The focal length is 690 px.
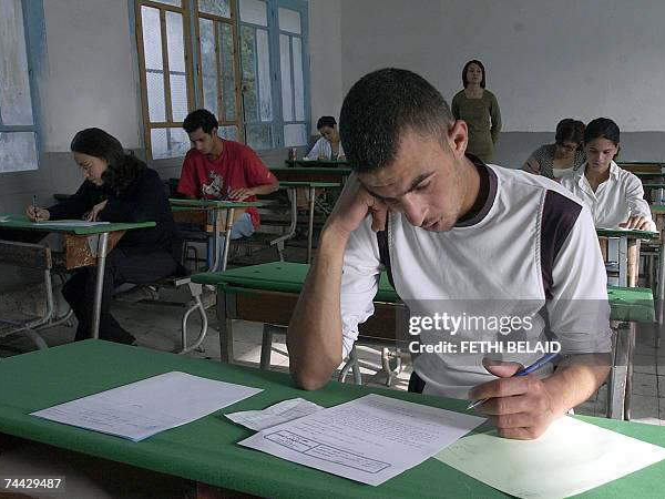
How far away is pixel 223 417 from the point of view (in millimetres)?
1003

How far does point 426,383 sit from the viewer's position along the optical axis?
1.27 m

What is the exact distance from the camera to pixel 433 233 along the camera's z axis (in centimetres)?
122

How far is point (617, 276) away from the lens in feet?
9.98

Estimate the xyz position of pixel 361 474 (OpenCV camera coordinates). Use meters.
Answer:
(0.03, 0.26, 0.81)

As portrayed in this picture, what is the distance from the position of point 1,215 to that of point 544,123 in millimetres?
6810

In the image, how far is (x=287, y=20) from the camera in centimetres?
813

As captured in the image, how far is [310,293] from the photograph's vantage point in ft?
4.14

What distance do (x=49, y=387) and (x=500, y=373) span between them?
738 mm

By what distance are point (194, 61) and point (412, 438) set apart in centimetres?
611

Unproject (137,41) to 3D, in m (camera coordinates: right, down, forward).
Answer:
(-1.61, -1.72, 5.72)

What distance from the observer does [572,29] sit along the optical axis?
8.58 metres

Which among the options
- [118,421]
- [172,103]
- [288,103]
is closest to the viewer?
[118,421]

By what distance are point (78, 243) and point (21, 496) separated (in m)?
2.23

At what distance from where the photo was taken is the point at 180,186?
188 inches

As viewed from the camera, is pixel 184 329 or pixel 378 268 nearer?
pixel 378 268

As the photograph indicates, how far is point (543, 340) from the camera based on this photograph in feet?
3.92

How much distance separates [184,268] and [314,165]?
3715mm

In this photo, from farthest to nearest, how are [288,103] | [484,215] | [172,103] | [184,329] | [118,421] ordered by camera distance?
[288,103] → [172,103] → [184,329] → [484,215] → [118,421]

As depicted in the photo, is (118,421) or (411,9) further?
(411,9)

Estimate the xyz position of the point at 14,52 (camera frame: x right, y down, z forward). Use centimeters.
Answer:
(-211, -131, 458)

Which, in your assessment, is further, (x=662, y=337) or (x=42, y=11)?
(x=42, y=11)

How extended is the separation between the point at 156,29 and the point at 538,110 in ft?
16.5
